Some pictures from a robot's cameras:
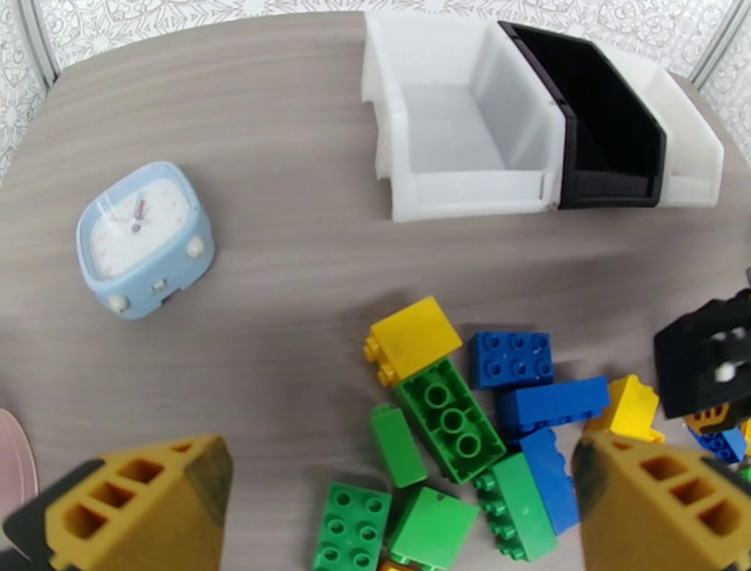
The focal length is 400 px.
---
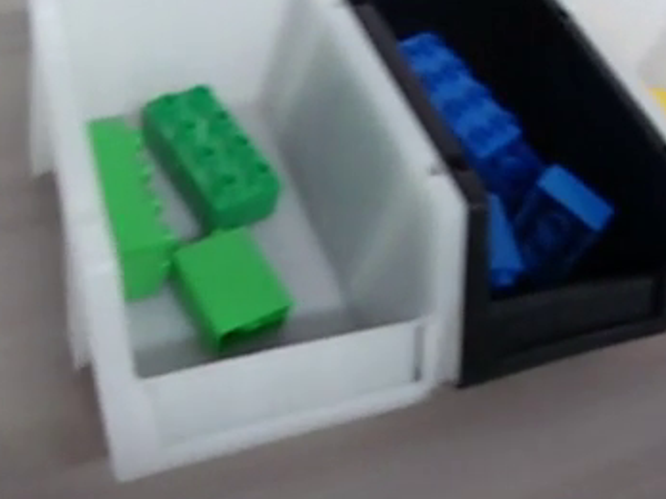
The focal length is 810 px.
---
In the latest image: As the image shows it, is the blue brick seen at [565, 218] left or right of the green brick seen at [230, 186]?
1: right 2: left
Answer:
1
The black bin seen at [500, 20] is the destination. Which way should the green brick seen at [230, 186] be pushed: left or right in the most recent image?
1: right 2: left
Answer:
1
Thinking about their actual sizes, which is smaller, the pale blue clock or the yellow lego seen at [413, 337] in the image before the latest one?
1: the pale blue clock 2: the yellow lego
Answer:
2
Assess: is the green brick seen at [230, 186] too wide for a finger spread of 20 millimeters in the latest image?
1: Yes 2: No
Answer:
1
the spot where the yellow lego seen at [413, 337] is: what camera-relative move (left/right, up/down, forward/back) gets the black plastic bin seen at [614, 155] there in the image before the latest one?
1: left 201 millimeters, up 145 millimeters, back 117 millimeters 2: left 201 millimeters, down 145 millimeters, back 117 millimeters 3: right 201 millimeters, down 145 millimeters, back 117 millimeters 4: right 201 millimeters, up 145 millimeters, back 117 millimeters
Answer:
2
